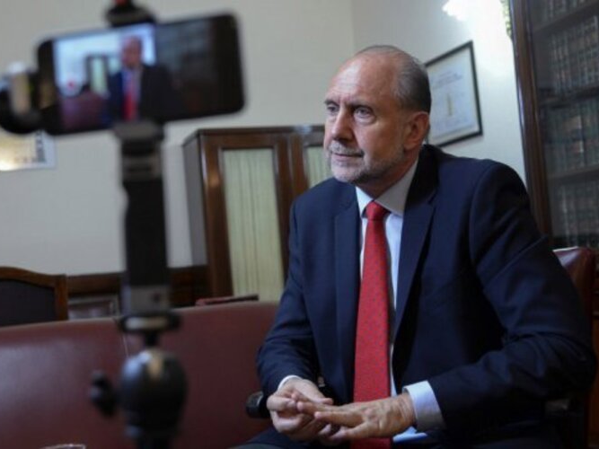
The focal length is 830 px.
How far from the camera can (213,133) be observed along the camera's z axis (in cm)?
483

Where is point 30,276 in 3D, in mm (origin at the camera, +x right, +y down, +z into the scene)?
(-1180, 227, 3615)

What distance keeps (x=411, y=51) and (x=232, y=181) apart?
1.29 m

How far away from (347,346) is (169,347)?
1.61ft

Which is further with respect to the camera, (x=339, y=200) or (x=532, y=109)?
(x=532, y=109)

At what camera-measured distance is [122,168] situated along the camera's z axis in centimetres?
57

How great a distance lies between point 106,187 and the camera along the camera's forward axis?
500 cm

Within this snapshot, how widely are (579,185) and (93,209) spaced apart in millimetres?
3034

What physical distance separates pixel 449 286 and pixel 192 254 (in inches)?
146

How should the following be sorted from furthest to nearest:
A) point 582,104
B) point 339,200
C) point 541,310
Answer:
point 582,104, point 339,200, point 541,310

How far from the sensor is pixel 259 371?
1.78 metres

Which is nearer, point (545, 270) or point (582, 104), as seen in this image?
point (545, 270)

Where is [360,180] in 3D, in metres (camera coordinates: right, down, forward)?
(0.12, -0.09, 1.68)

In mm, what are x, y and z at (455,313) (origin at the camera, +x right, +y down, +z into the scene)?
(295, 169, 1560)

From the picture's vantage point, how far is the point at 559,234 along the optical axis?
9.59 feet

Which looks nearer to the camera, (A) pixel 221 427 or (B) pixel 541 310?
(B) pixel 541 310

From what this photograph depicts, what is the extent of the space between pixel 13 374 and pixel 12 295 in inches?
74.9

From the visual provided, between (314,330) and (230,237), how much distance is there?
3143 millimetres

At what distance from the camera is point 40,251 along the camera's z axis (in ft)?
15.9

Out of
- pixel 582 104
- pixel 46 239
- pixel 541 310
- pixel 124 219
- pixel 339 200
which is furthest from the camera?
pixel 46 239

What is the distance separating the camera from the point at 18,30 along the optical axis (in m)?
4.88

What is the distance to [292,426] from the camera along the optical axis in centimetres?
151

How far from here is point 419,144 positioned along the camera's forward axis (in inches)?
68.9
